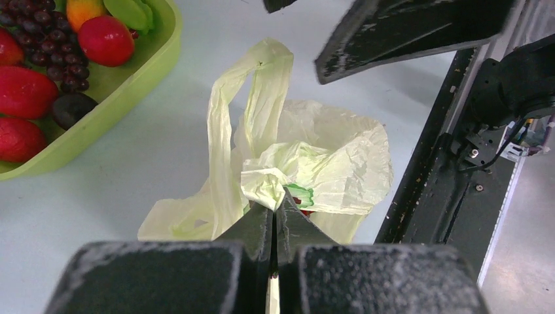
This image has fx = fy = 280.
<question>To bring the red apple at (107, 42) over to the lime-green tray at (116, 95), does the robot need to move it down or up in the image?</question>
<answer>Down</answer>
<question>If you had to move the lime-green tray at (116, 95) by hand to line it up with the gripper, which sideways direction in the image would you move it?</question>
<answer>Right</answer>
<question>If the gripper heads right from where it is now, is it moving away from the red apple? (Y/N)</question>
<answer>Y</answer>
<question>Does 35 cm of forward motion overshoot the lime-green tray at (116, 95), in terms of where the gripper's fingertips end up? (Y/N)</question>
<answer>Y</answer>
